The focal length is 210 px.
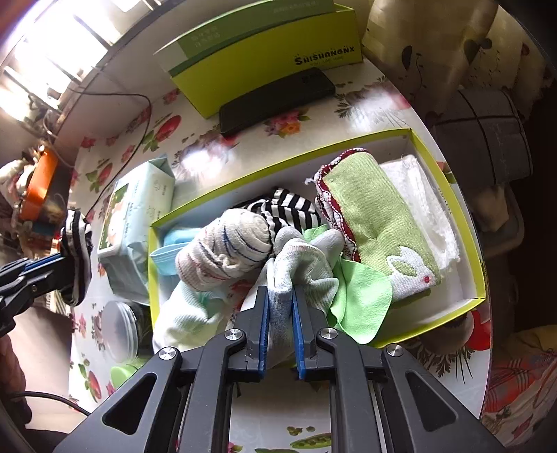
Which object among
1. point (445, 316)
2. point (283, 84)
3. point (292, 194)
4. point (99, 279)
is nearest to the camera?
point (445, 316)

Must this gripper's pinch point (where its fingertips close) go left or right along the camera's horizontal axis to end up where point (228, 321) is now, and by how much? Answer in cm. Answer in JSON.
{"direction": "left", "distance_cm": 4.0}

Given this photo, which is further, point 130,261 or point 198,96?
point 198,96

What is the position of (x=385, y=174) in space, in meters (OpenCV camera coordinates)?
(0.075, -0.044, 0.133)

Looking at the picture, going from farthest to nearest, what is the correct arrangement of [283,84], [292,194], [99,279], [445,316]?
[99,279], [283,84], [292,194], [445,316]

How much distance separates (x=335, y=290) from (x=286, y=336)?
0.04 m

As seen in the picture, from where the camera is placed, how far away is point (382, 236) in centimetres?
12.2

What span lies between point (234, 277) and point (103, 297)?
307 mm

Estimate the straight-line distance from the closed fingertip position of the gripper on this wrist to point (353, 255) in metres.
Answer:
0.05

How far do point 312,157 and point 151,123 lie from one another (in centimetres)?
42.9

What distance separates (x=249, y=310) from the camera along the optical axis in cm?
10.1

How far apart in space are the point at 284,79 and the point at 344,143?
0.587ft

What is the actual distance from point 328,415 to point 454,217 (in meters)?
0.19

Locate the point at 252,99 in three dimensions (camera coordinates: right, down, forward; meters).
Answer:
(-0.036, -0.195, 0.257)

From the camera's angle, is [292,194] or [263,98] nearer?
[292,194]

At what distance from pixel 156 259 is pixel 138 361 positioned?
11.7cm

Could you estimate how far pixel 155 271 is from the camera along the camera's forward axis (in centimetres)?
19.9

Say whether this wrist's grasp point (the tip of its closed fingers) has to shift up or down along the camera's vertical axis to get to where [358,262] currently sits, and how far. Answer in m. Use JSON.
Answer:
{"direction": "up", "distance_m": 0.020}

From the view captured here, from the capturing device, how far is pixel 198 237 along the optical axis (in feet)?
0.49

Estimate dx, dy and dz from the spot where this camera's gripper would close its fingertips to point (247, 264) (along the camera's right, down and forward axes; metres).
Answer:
(-0.022, -0.018, 0.014)

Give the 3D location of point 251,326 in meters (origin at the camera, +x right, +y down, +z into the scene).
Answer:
(-0.011, 0.039, 0.086)

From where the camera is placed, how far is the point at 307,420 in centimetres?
13.5

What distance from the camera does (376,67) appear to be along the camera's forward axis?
218 mm

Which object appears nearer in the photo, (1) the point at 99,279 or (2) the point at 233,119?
(2) the point at 233,119

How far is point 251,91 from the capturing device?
0.27 metres

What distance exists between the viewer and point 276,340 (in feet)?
0.36

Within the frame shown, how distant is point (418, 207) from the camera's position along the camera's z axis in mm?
132
